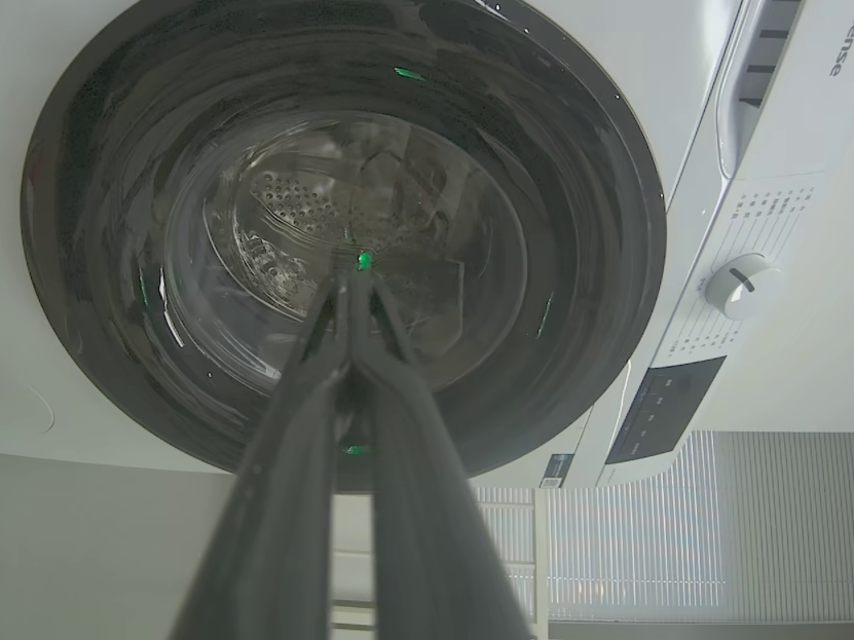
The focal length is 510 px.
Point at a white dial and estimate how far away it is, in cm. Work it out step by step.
Position in the image: (741, 289)
Edges: (721, 313), (765, 258)
Size in pixels = sqrt((765 - 721)**2 + (313 - 258)**2) = 70 px
Actual size ~ 6.0 cm
Distance from the camera = focal length * actual size / size in pixels = 510 * 6.0 / 70 = 43.7 cm
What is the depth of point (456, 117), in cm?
34.5
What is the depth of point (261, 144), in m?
0.381
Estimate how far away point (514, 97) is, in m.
0.324
